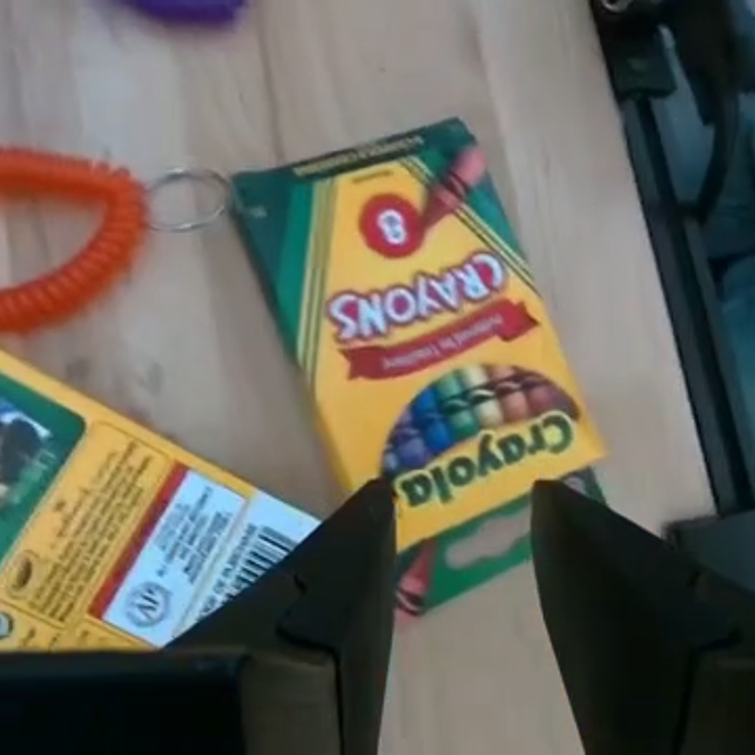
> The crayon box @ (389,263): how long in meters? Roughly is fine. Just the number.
0.12
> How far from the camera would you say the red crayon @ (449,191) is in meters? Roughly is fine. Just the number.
0.19
